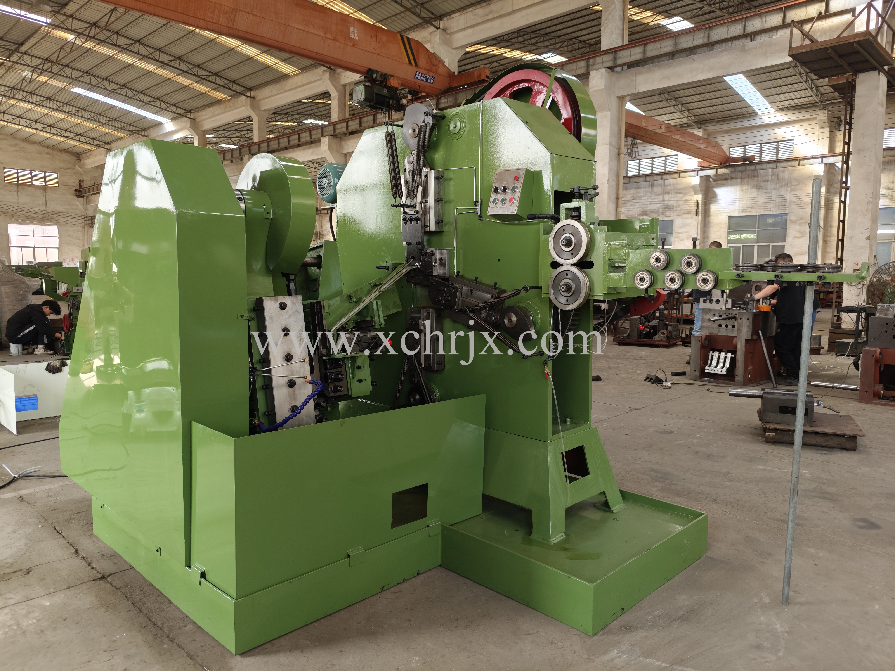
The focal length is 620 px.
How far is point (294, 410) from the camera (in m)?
2.14
